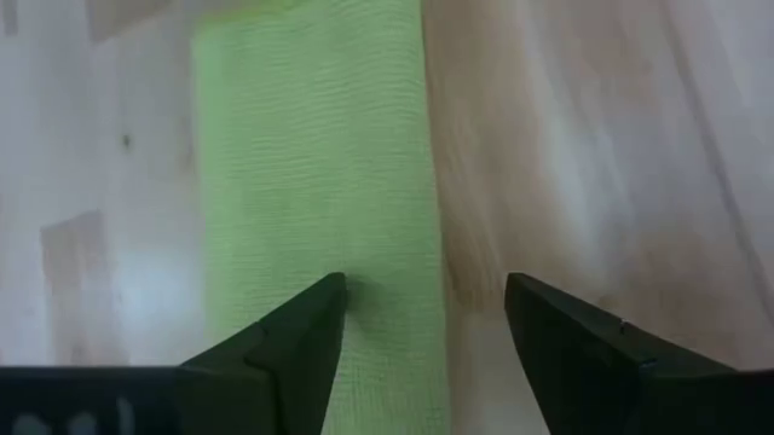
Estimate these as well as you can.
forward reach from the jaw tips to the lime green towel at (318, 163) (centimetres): 3.2
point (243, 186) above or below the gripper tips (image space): above
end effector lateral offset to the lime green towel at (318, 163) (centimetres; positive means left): +3.4
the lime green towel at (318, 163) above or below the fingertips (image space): above
